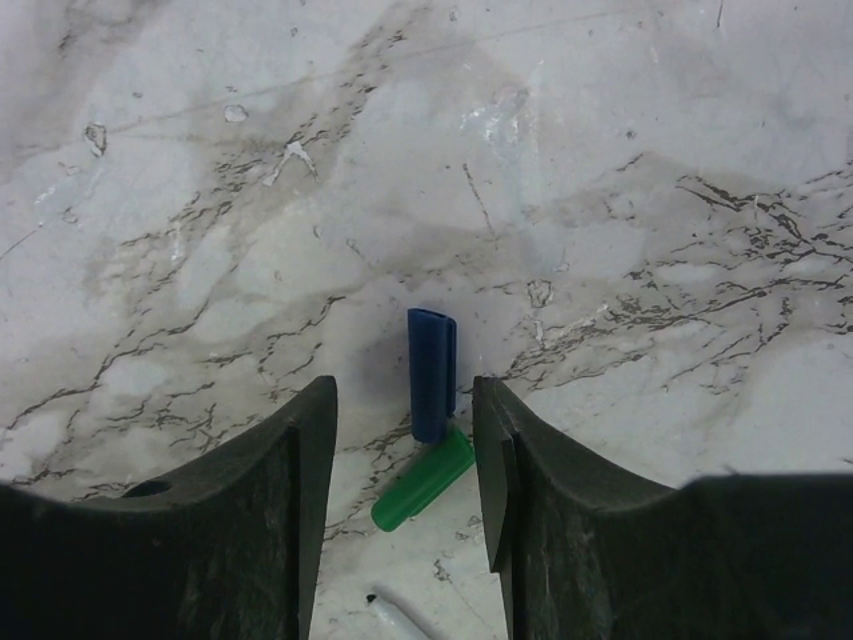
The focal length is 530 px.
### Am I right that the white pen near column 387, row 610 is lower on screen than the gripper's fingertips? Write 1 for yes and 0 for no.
1

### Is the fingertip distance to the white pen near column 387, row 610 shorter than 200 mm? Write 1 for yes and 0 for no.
1

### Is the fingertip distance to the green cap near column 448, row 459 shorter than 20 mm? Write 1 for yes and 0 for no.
0

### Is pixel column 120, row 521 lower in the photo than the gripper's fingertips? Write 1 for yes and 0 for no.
1

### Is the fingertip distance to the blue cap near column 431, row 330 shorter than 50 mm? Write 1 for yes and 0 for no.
1

